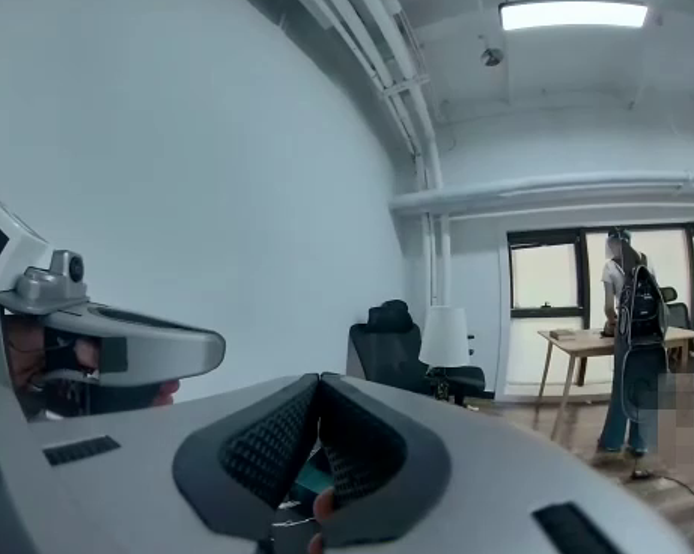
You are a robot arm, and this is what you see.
Could you tell me how far apart point <518, 220> and point <210, 237> really are, in cm? Format: JSON
Answer: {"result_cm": 291.2}
Can you tell if point <518, 220> is closer to the camera than point <210, 237>? Format: JSON
Answer: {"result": false}
Could you estimate how far point <487, 232> is from the camera, in cm? Format: JSON
Answer: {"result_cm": 236.4}
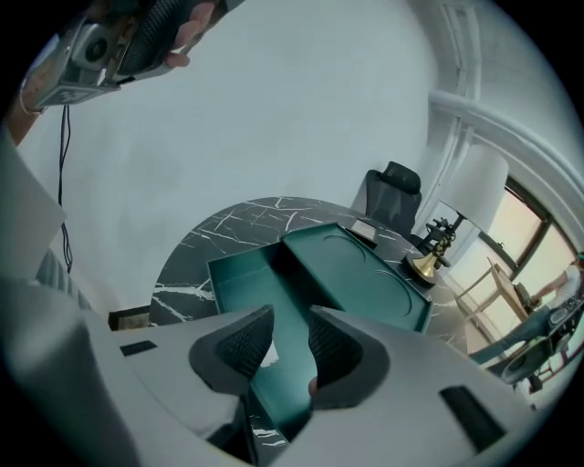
Could you tell me how far apart point <335, 285> and point <264, 119> really are, in cm? Format: JSON
Answer: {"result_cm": 61.5}
Can you tell if point <303, 314> is closer to the camera than point <302, 334>? Format: JSON
Answer: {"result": false}
Could you estimate how far point <408, 306> is from the camera, in cm? Format: JSON
Answer: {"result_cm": 15.9}
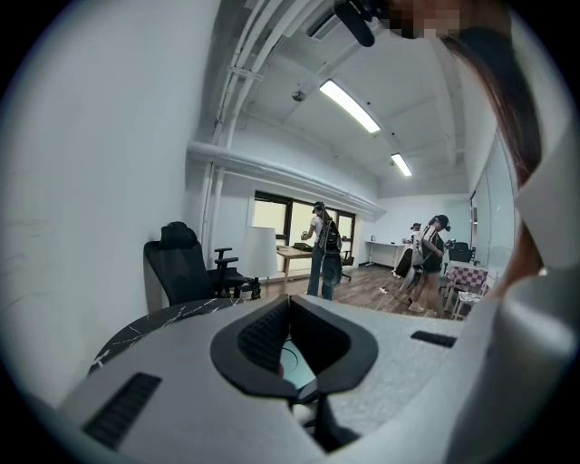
Could you tell me how far apart point <283, 127> and point <403, 156> really are, in cm? Format: JSON
Answer: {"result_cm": 343.4}
Can you tell if point <283, 127> is closer to the camera than point <379, 241>? Format: JSON
Answer: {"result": true}
Could you estimate how far point <169, 183> is from the camera, in cm? Format: JSON
Answer: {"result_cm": 104.8}
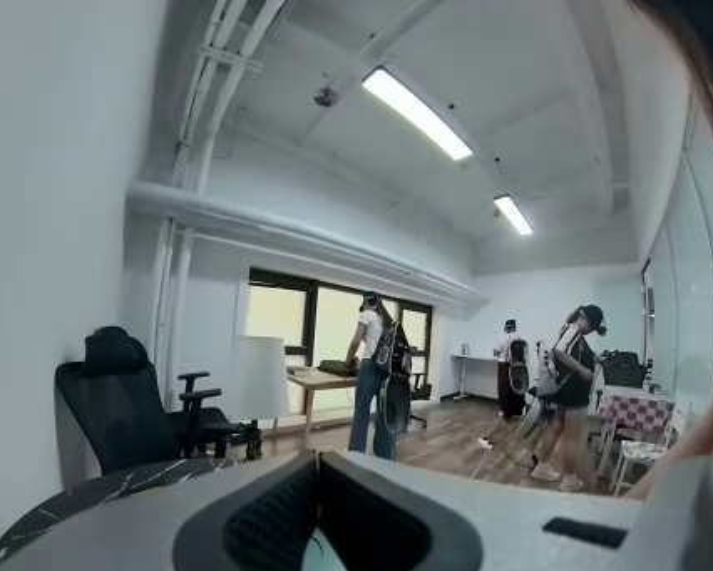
Could you tell me how far apart point <492, 474> and point <507, 434> really are, in cm? Format: JSON
Answer: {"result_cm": 123.2}
Can you tell if point <148, 262> is closer to the camera than point <121, 171>? Format: JSON
Answer: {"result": false}
Could you estimate how far point <507, 434> is from the camera, in cm? Format: JSON
Answer: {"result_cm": 272.6}
